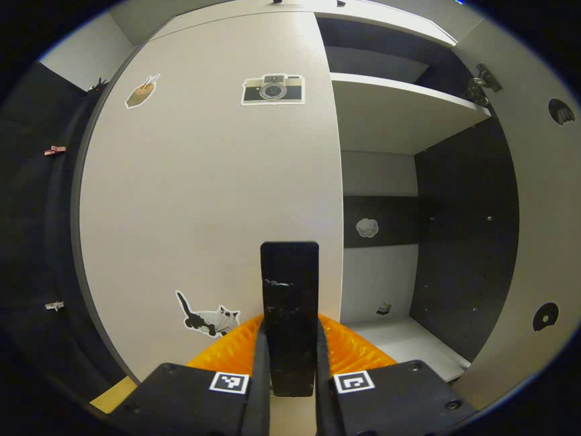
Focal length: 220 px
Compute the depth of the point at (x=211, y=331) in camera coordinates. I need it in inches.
5.4
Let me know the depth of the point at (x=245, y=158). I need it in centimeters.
13.8
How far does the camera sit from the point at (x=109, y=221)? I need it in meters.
0.138
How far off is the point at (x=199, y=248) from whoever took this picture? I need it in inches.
5.4
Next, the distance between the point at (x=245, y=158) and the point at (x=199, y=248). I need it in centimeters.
7.7
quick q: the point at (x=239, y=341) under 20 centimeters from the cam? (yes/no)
Yes
